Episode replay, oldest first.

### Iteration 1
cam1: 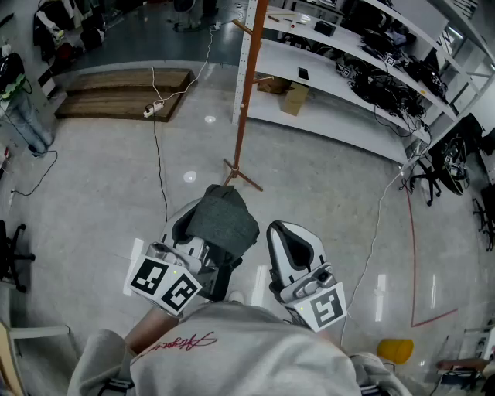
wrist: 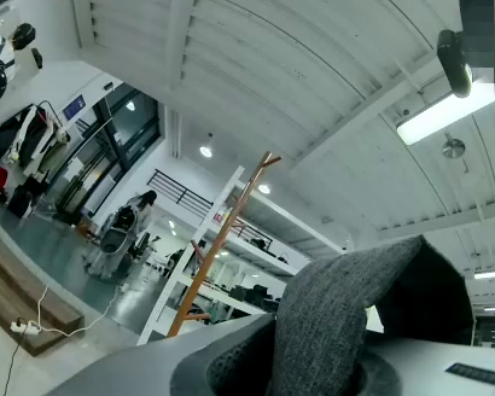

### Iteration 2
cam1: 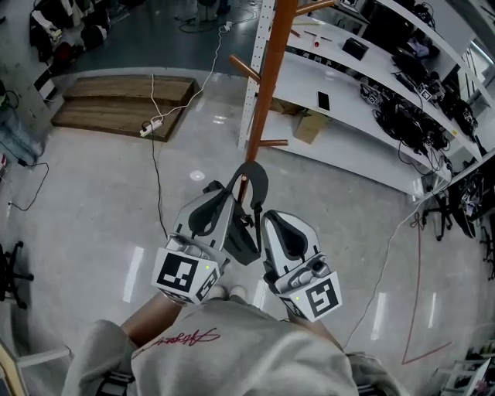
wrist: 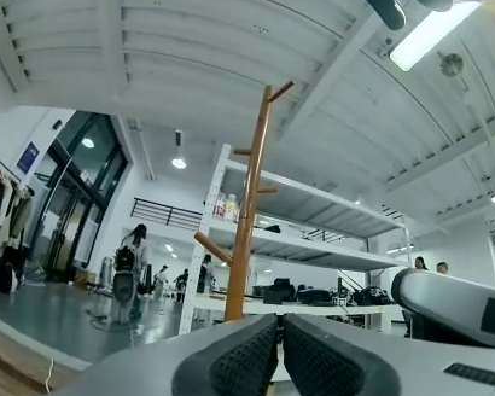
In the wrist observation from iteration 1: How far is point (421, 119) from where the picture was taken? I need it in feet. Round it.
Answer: 3
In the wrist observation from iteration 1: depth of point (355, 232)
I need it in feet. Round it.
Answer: 8
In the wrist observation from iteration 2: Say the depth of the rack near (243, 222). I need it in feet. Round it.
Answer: 1
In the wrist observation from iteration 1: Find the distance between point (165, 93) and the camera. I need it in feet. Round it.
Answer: 7
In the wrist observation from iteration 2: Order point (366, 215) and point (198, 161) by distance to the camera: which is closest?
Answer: point (366, 215)
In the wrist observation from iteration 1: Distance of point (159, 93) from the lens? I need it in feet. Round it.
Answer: 7
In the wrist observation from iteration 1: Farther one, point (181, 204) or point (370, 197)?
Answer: point (181, 204)
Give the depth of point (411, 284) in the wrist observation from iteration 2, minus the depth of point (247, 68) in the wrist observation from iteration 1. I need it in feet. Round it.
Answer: -5
